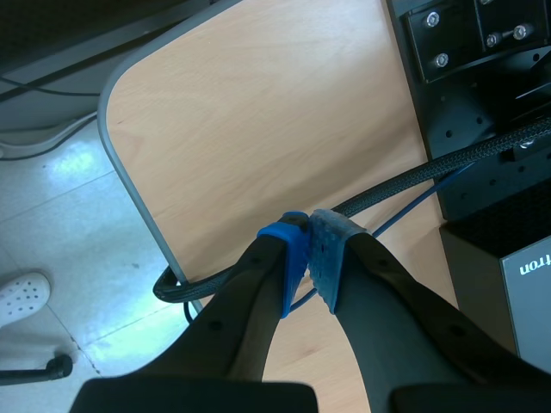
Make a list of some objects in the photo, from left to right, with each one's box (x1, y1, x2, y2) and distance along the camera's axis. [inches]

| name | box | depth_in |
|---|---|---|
| white clog shoe | [0, 273, 50, 328] | 37.7 |
| black perforated metal plate | [388, 0, 551, 220] | 11.0 |
| black metal box | [441, 181, 551, 372] | 9.8 |

